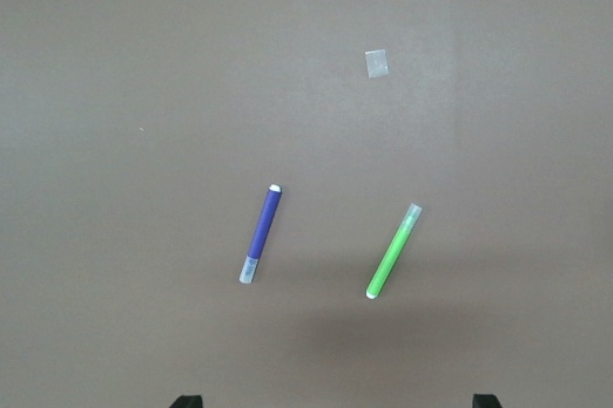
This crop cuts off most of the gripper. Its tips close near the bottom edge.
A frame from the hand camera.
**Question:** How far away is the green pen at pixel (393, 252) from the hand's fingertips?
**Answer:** 16 in.

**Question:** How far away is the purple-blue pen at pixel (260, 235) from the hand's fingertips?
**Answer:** 17 in.

